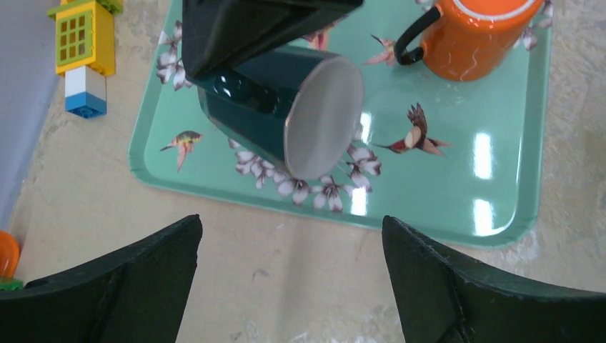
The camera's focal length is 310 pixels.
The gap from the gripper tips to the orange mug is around 23.3 centimetres.
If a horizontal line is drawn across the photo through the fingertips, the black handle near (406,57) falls above it.
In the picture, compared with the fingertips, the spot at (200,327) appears lower.
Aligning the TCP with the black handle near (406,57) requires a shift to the right.
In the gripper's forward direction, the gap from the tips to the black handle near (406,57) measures 22.4 centimetres.
